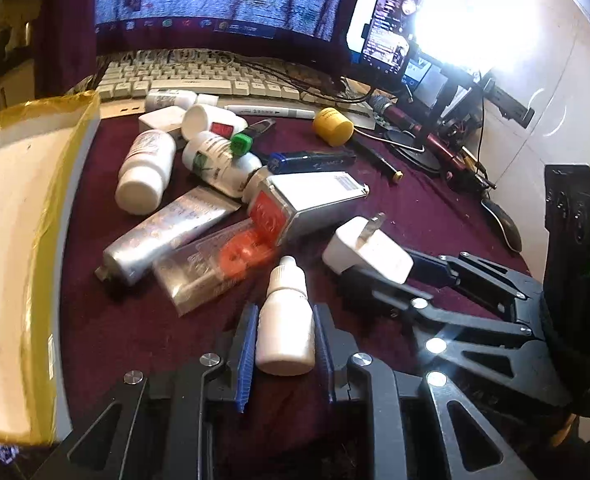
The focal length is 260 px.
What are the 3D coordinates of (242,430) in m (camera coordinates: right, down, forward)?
(-0.023, 0.086, 0.089)

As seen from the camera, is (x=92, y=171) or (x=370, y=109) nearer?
(x=92, y=171)

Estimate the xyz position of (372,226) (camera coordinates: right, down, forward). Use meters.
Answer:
(0.047, -0.008, 0.149)

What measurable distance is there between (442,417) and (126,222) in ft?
0.604

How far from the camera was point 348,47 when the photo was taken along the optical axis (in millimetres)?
298

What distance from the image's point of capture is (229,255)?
13.5 centimetres

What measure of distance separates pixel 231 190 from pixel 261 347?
10.8 centimetres

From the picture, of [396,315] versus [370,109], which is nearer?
[396,315]

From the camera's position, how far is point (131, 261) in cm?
10.2

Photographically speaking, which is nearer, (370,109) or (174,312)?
(174,312)

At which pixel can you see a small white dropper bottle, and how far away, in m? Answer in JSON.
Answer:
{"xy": [287, 323], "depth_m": 0.103}

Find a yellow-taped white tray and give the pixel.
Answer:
[4,223]

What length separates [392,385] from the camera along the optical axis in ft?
0.208

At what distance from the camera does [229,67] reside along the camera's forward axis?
300 millimetres

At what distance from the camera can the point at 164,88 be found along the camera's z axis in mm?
236

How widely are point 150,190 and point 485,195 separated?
469mm

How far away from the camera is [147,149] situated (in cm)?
13.7

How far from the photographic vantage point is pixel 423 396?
0.061 metres

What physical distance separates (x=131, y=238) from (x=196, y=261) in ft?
0.123
